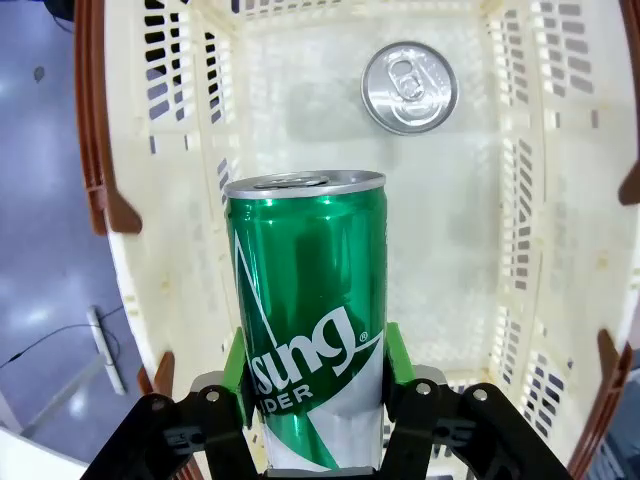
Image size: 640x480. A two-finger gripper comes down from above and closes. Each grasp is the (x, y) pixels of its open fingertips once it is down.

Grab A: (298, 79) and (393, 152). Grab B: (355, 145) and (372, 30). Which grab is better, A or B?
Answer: B

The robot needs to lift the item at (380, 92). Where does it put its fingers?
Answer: [[356, 57], [452, 131]]

